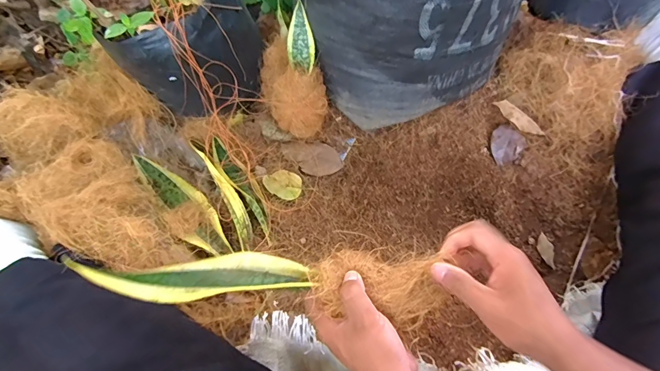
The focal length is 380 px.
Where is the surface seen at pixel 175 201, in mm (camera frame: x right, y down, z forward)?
(-248, 26, 608)

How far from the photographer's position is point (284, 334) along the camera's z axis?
48.5cm

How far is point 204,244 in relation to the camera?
565 mm

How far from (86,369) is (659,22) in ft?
3.446

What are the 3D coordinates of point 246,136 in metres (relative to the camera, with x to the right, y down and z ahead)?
(-0.147, -0.086, 0.667)

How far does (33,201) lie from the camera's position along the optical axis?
52.8 centimetres

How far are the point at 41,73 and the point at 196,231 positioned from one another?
0.469 m

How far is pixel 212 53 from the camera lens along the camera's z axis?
537mm

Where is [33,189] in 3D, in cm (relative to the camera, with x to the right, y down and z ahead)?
(-41.6, 0.5, 53.2)

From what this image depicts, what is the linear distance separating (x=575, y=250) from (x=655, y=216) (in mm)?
125

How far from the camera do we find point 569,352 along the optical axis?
12.37 inches

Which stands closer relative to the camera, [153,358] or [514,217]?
[153,358]

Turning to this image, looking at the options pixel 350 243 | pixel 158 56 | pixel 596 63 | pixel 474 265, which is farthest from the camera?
pixel 596 63

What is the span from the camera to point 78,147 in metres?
0.554

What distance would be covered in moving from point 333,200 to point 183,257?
0.798 feet

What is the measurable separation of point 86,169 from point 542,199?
698 mm

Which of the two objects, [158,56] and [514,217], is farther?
[514,217]

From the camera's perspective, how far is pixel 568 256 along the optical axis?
22.94 inches

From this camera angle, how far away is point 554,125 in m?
0.621

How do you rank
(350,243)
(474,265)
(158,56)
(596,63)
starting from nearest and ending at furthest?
1. (474,265)
2. (158,56)
3. (350,243)
4. (596,63)

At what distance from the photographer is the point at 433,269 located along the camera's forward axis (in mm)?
365

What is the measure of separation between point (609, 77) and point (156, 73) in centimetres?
72.2

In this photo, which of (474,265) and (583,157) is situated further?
(583,157)
